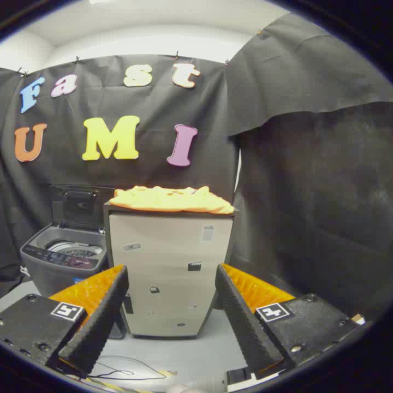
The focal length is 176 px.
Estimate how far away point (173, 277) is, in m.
0.564
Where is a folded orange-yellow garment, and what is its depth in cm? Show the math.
Pixel: (171, 199)
Opposite edges: (113, 196), (227, 201)
Size in pixels = √((227 − 113)² + (201 − 196)²) = 114 px
Real size ≈ 36.6 cm
Depth = focal length × real size ÷ size in pixels = 176 × 36.6 ÷ 114 = 56.5 cm
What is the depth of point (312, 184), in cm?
51.2
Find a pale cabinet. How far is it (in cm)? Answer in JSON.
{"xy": [168, 267], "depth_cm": 55.2}
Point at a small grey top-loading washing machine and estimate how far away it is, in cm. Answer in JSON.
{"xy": [64, 262], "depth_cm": 53.6}
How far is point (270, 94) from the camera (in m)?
0.568
